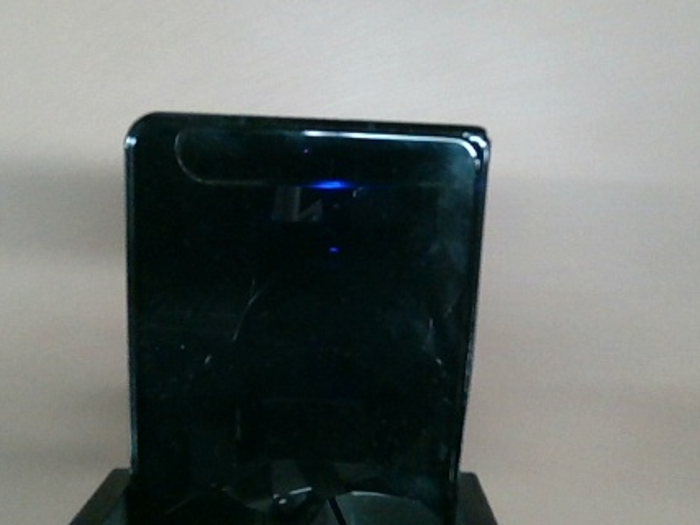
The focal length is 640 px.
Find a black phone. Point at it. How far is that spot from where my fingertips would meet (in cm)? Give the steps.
Where the fingertips would meet: at (298, 494), depth ≈ 16.4 cm
Black phone: at (305, 251), depth ≈ 13.9 cm
Forward = object depth − fingertip depth = 13.9 − 16.4 = -2.5 cm
Right of the fingertips ≈ 0.3 cm
Down from the fingertips ≈ -6.2 cm
Total distance = √(forward² + right² + down²) = √((-2.5)² + 0.3² + (-6.2)²) = 6.7 cm
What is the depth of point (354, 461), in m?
0.14
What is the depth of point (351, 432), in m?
0.14
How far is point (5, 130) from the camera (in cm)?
21.5
